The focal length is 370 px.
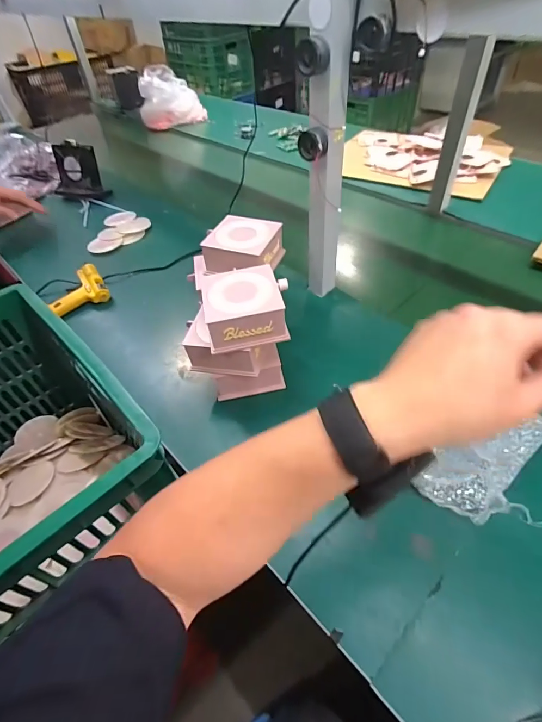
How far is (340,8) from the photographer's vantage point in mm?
429

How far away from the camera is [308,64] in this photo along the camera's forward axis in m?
0.462

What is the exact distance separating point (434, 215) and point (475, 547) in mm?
771

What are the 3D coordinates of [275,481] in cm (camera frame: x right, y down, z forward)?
(0.3, 8.0, 24.7)

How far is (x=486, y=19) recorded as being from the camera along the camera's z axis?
0.373 metres

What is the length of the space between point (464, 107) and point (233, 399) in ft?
2.473

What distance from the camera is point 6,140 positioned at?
1.169m

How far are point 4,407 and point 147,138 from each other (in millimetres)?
1440

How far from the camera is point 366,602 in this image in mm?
502

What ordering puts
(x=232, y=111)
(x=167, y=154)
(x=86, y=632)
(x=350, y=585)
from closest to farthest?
(x=86, y=632) → (x=350, y=585) → (x=232, y=111) → (x=167, y=154)

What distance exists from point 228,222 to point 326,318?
0.248 meters

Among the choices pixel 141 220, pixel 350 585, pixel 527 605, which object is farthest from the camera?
pixel 141 220

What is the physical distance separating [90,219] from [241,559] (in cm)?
104.0

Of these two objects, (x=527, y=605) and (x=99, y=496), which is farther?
(x=527, y=605)

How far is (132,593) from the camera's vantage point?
22.7 cm

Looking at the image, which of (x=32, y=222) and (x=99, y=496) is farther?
(x=32, y=222)

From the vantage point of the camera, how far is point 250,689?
2.844 ft

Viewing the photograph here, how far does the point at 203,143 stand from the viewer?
1611 millimetres

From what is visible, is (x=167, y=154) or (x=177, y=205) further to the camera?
(x=167, y=154)

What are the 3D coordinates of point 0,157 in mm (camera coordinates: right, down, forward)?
(-850, -641, 1164)

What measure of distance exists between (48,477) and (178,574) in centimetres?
54.7

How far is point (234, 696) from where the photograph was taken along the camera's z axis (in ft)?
2.899

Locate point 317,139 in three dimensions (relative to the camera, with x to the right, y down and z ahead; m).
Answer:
(0.065, -0.310, 0.517)
